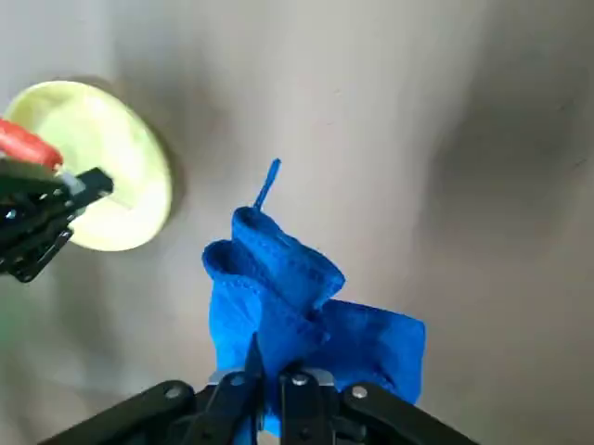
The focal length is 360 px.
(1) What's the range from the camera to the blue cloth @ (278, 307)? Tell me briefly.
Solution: 0.132m or so.
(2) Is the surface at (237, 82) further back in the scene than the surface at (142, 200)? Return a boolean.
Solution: False
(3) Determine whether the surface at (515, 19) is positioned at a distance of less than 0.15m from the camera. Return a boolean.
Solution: False
